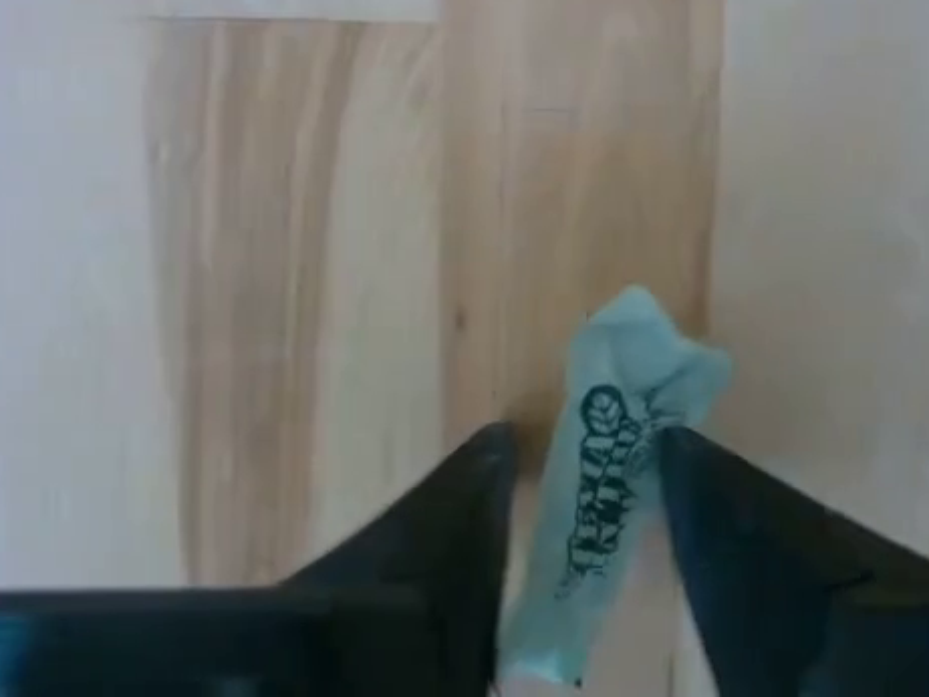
- the Stevia sachet at (607, 474) distance (gripper tips): 1.4 centimetres
